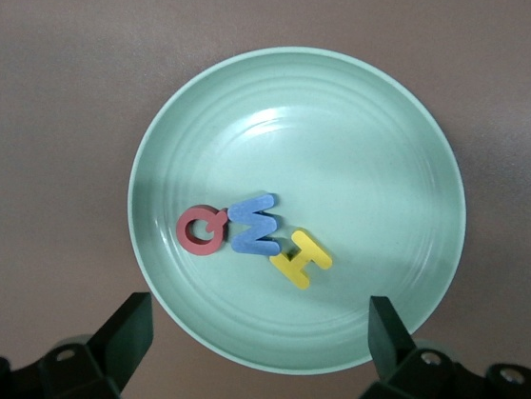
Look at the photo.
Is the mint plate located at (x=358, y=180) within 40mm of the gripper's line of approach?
no
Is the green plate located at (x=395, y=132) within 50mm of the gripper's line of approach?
no
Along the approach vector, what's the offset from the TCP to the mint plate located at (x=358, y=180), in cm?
7.2cm ahead.
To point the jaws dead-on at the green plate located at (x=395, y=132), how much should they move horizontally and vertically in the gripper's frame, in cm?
The gripper should go 7.6cm right and 8.2cm up.
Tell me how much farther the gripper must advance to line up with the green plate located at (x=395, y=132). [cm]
The green plate located at (x=395, y=132) is 6.1cm ahead.
